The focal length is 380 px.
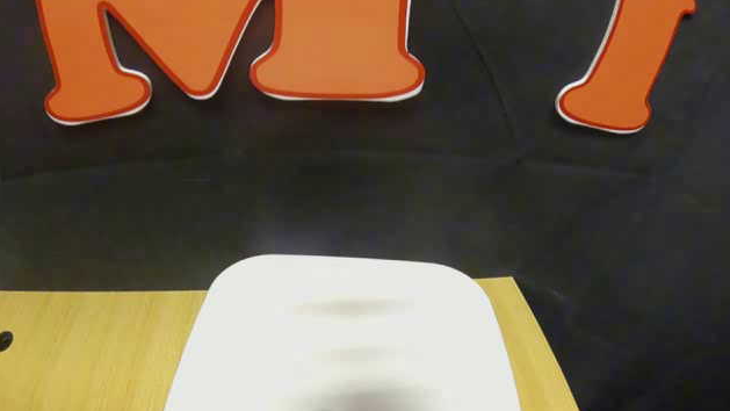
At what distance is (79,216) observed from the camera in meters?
0.358

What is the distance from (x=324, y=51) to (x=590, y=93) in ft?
0.880

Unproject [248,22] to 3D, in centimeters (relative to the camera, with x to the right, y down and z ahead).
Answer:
(-7.8, -15.9, 23.8)

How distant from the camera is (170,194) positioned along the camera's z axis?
36.0 cm

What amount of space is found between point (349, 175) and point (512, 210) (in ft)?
0.733

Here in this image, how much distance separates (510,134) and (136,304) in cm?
58.2

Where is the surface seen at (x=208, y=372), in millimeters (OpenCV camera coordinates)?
(-91, 109, 185)

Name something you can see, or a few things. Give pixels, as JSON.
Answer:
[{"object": "lid", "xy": [341, 352]}]

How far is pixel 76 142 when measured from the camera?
0.281m

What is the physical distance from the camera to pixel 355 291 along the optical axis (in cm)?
26.0

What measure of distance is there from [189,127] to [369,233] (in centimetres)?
25.5

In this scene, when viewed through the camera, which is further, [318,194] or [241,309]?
[318,194]

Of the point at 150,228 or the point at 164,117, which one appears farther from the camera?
the point at 150,228

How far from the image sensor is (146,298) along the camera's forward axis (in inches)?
19.74

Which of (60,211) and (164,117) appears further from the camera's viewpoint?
(60,211)

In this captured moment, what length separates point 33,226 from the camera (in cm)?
35.2

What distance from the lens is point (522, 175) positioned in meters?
0.410

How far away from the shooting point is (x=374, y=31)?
0.261 metres
